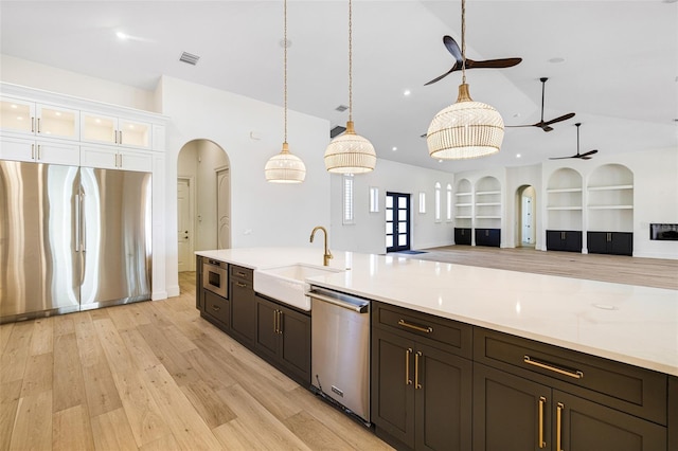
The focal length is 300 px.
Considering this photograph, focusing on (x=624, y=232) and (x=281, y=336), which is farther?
(x=624, y=232)

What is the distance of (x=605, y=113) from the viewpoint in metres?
6.62

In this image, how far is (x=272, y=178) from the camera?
3.57 m

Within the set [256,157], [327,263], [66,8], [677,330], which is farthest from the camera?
[256,157]

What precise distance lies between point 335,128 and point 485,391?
715cm

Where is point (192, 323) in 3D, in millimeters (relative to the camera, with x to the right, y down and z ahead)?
(-1779, 1188, 3668)

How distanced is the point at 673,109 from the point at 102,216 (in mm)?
9923

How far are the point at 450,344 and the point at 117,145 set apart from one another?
16.3 feet

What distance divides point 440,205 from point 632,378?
40.3 feet

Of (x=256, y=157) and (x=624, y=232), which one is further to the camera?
(x=624, y=232)

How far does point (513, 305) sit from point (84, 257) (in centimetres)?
501

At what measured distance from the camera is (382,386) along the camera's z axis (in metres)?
1.74

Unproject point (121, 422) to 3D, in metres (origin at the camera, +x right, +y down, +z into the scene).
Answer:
(-1.38, 1.25, 1.92)

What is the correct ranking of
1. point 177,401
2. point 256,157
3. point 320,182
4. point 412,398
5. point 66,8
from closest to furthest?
point 412,398 → point 177,401 → point 66,8 → point 256,157 → point 320,182

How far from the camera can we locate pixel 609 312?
1.37 meters

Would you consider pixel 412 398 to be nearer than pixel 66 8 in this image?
Yes

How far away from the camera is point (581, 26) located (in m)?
3.41

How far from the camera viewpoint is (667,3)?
2.84m

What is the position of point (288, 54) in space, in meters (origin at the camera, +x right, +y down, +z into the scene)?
(-0.74, -2.51, 4.45)

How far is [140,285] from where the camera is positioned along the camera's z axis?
4.51 metres

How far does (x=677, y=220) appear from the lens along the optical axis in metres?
8.73

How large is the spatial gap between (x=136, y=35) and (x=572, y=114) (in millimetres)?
6714

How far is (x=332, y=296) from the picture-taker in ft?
6.55
